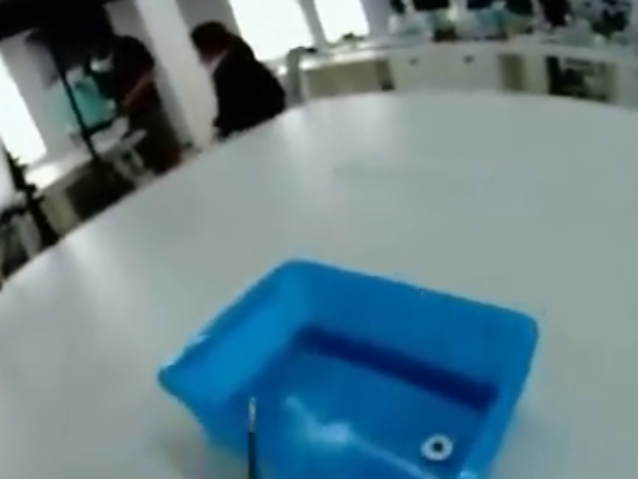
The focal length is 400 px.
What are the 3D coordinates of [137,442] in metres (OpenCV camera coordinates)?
(-0.116, 0.131, 0.213)

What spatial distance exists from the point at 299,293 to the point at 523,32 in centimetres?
478.0

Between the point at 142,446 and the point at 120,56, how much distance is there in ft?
7.403

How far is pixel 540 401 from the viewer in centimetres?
18.7

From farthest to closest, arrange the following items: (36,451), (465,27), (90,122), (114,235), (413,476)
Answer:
(465,27), (90,122), (114,235), (36,451), (413,476)

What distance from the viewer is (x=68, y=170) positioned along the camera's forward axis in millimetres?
1767

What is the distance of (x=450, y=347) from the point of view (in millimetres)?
208

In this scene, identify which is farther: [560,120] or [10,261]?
[10,261]

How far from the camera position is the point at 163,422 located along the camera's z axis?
0.226 meters

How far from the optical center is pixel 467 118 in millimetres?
696

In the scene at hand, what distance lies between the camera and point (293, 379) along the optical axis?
9.40 inches

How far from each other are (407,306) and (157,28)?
13.511 feet

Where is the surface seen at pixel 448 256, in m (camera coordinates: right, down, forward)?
(0.112, 0.011, 0.328)

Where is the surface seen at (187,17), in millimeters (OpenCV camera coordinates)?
(-1114, -2161, 3188)

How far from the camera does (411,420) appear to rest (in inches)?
7.71

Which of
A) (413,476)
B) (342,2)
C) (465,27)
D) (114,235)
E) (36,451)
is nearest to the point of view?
(413,476)

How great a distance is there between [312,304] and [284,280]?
26 millimetres

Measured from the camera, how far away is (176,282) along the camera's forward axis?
0.391 m

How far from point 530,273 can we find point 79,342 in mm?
419

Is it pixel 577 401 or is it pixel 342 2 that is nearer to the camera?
pixel 577 401

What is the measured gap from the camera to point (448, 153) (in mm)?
545

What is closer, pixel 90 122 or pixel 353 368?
pixel 353 368

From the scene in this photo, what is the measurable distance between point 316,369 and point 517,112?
0.696 m
